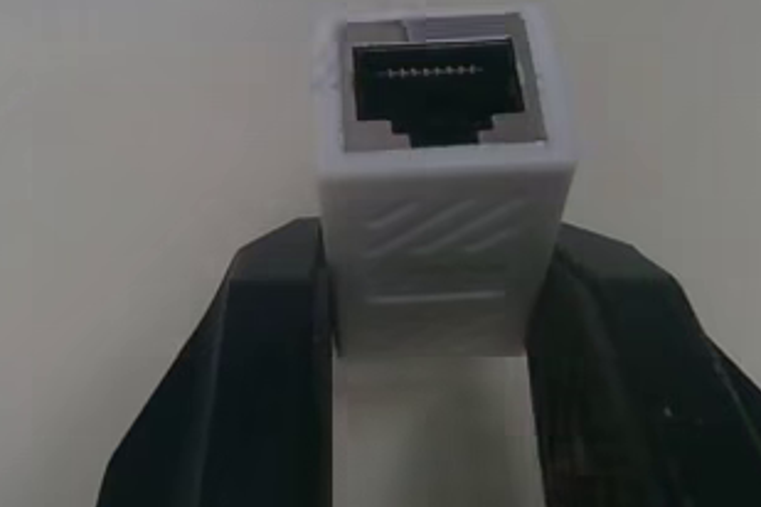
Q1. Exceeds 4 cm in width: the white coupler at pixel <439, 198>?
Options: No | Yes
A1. No

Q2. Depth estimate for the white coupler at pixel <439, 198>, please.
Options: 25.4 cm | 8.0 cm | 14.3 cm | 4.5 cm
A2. 8.0 cm

